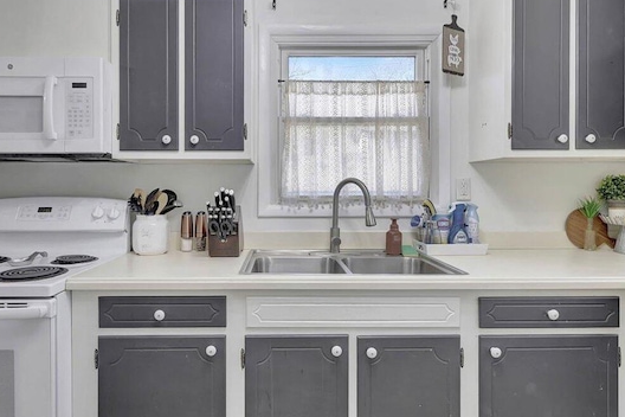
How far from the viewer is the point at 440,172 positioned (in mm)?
2219

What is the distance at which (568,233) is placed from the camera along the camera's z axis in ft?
7.18

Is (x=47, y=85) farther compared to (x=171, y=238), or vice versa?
(x=171, y=238)

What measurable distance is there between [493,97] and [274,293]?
1.31 m

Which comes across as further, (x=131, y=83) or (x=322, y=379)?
(x=131, y=83)

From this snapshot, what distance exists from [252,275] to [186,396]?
47 centimetres

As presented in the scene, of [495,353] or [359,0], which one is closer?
[495,353]

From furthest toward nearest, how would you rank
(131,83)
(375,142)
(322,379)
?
(375,142) → (131,83) → (322,379)

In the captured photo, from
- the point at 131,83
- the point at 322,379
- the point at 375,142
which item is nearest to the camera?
the point at 322,379

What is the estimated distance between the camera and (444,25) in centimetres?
212

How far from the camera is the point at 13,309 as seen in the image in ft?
4.30

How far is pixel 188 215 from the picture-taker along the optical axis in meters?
2.07

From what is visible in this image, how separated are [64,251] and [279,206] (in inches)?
40.4

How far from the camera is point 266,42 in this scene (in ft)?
7.14

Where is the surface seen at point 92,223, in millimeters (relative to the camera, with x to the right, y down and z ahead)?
(-1012, 69, 1959)

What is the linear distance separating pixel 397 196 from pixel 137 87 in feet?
4.29

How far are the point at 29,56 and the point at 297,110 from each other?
1.18m

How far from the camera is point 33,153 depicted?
68.5 inches

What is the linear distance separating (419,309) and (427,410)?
349 millimetres

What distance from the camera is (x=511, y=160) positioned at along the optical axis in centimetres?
214

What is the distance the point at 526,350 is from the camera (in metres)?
1.48

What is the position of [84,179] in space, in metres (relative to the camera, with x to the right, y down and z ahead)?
(-1.14, -0.14, 2.14)

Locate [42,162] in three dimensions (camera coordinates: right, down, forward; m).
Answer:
(-1.35, -0.23, 2.12)
